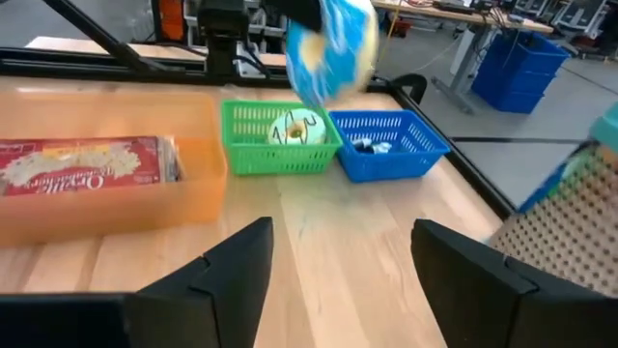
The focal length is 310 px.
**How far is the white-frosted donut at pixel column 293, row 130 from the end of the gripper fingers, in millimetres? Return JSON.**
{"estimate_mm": 335}

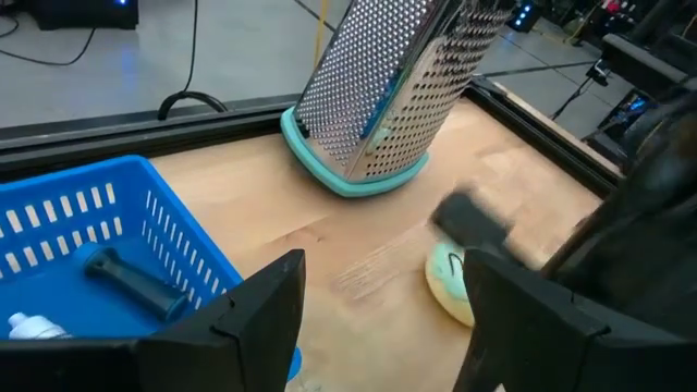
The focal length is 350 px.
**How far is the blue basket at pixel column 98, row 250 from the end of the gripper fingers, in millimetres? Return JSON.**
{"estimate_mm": 178}

